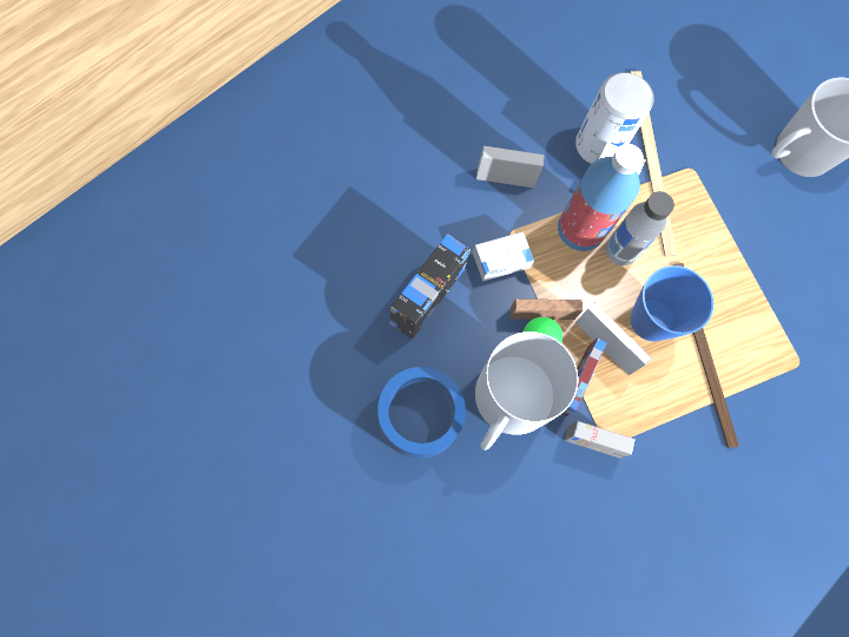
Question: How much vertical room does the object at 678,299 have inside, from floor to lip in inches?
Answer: 3.1

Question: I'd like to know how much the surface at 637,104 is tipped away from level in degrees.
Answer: 0

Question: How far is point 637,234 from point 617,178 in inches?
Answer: 3.6

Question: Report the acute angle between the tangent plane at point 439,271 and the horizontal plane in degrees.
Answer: 0

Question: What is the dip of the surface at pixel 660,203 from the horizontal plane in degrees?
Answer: 0

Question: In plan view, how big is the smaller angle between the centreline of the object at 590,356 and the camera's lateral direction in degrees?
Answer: 62

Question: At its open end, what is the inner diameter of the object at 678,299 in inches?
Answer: 3.1

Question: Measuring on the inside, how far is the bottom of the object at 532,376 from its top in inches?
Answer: 4.1

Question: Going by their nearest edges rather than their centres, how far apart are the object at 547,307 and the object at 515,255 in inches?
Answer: 1.7

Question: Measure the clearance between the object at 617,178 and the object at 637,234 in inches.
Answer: 0.2

